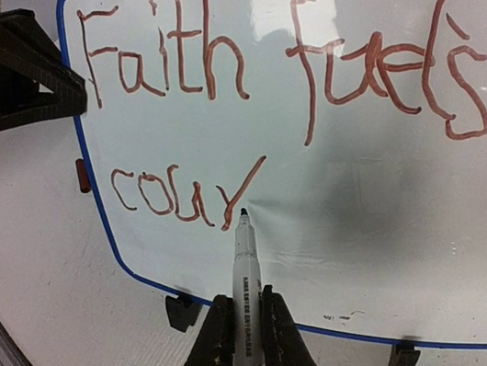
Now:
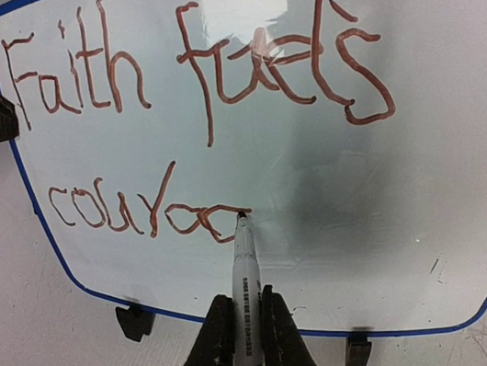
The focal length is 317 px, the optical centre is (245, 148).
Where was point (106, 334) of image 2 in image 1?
[146, 320]
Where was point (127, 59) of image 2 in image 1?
[228, 45]
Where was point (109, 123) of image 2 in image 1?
[197, 110]
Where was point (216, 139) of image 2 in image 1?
[314, 138]
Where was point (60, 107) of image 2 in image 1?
[140, 87]
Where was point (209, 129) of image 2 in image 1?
[310, 127]
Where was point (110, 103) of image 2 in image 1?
[202, 89]
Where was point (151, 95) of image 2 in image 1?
[250, 85]
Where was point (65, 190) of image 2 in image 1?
[132, 174]
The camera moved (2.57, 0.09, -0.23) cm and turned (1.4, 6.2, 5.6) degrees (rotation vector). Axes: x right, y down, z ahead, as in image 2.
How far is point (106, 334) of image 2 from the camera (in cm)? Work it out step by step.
Match in image 1: (146, 320)
Lens distortion: too large to triangulate
Depth ≈ 21.3 cm
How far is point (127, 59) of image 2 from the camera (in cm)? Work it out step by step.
Match in image 1: (228, 45)
Lens distortion: too large to triangulate
Depth ≈ 12.1 cm
